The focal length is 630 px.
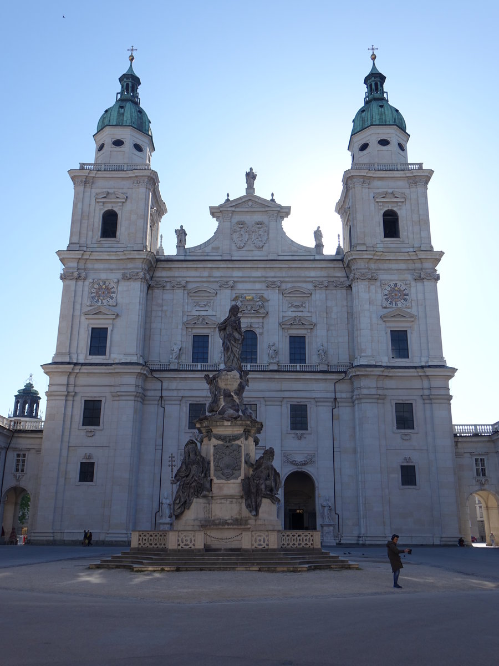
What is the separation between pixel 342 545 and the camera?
3603 centimetres

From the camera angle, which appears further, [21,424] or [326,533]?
[21,424]

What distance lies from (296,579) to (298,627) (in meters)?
6.94

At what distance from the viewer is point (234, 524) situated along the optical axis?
19812 mm

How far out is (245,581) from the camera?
49.5 ft

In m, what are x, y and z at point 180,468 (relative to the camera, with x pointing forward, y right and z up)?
(20.36, -2.22, -4.34)

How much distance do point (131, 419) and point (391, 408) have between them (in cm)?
1591

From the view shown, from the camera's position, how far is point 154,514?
37875mm

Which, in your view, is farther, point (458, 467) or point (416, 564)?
point (458, 467)

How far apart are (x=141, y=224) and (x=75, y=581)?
3086cm

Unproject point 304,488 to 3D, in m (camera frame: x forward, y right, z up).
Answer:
(42.59, 3.71, -10.45)

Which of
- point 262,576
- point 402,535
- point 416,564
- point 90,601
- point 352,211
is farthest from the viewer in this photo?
point 352,211

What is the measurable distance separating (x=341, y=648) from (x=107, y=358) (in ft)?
111

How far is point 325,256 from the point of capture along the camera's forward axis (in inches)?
1732

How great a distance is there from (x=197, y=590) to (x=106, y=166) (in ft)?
120

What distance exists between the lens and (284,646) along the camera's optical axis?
7.95 m

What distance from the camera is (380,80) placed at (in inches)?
1953

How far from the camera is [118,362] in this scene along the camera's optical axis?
1560 inches

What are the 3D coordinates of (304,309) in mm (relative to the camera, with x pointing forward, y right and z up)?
(42344, 3686, 1574)

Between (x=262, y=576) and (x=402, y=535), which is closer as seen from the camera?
(x=262, y=576)

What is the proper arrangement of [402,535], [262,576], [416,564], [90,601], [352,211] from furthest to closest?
1. [352,211]
2. [402,535]
3. [416,564]
4. [262,576]
5. [90,601]

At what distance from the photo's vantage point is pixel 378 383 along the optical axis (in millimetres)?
39125

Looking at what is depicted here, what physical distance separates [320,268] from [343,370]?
7321mm
